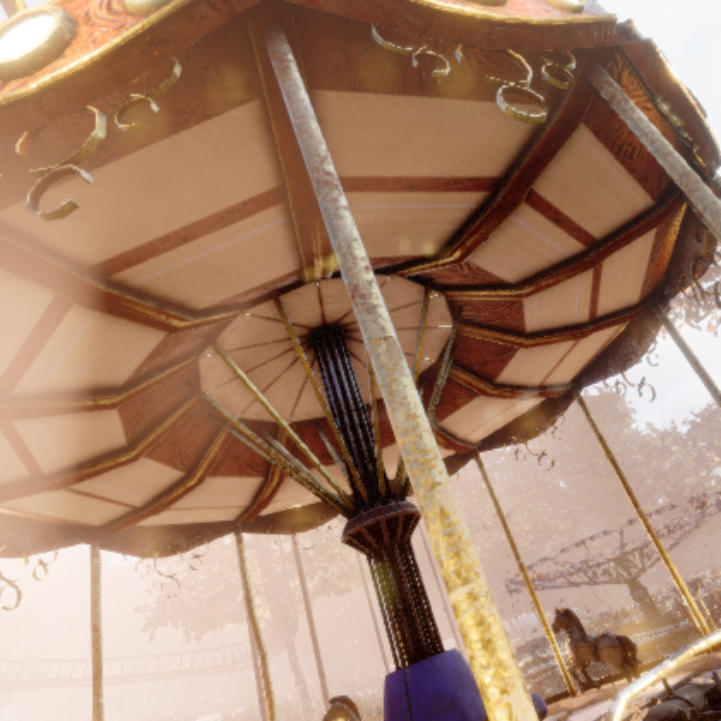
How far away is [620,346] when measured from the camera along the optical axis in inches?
270

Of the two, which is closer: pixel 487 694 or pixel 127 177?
pixel 487 694

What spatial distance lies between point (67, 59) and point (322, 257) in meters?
1.86

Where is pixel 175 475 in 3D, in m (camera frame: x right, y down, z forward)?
(-1.97, 1.22, 6.30)

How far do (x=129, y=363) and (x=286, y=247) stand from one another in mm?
1617

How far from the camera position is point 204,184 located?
3079 millimetres

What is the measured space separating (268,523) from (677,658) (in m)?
7.89

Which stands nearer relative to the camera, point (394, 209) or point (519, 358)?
point (394, 209)

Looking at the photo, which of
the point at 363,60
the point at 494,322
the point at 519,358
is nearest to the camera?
the point at 363,60

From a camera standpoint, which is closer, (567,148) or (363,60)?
(363,60)

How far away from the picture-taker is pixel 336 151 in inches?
122

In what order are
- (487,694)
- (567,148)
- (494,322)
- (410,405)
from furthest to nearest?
1. (494,322)
2. (567,148)
3. (410,405)
4. (487,694)

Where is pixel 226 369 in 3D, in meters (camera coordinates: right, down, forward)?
(-1.30, 0.06, 5.66)

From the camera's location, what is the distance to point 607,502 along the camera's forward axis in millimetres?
70575

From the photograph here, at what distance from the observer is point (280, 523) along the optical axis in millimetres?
8683

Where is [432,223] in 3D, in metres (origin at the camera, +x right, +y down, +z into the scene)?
(0.52, -0.99, 3.83)

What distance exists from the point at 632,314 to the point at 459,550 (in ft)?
18.1

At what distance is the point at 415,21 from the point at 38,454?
4.58 m

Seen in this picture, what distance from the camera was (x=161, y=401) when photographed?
5.39 metres

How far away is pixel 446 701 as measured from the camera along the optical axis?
4053 millimetres

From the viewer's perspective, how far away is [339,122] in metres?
2.95

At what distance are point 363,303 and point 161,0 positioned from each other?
165 cm

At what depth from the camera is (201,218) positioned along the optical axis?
3266 millimetres
